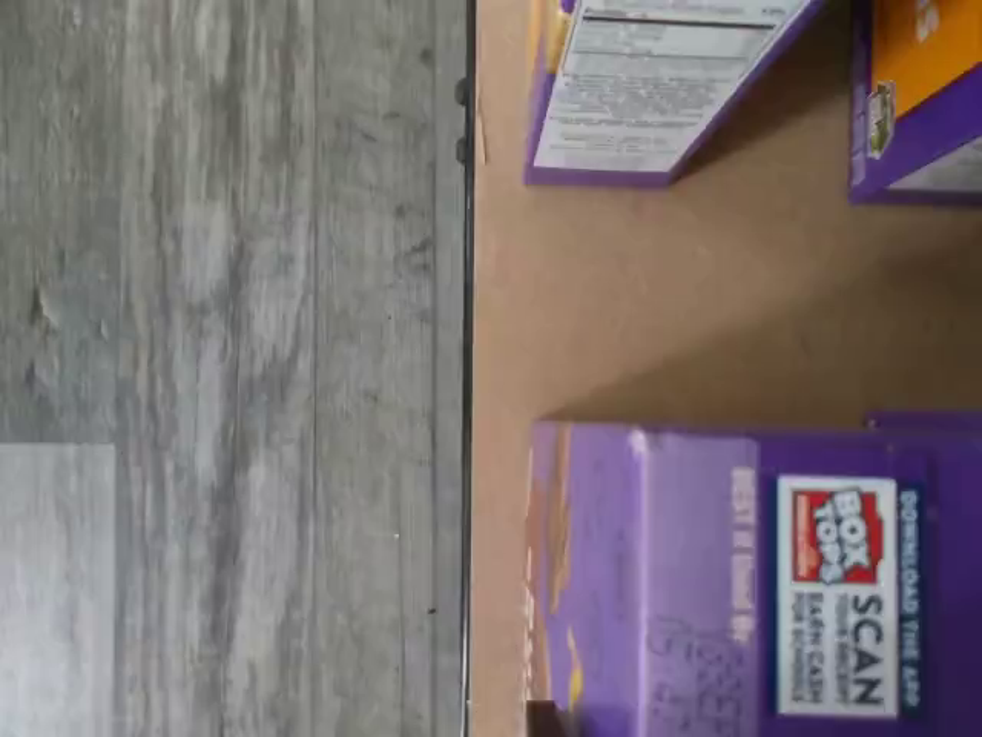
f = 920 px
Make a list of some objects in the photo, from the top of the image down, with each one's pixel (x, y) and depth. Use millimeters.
purple cardboard box: [623, 92], 214 mm
purple cardboard box: [916, 97], 256 mm
purple cardboard box: [678, 584], 103 mm

